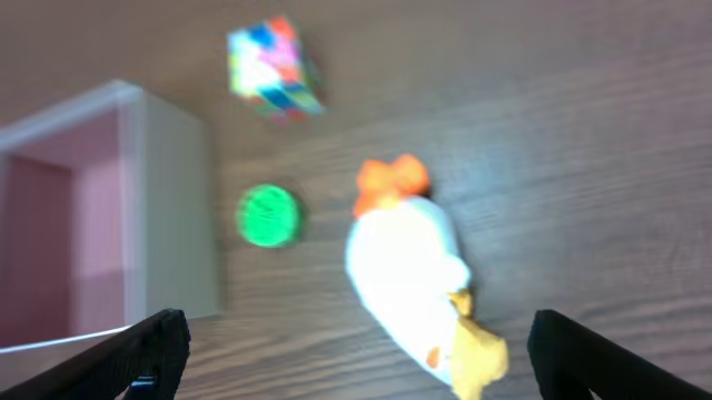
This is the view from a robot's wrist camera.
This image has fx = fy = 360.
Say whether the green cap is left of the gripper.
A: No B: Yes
B

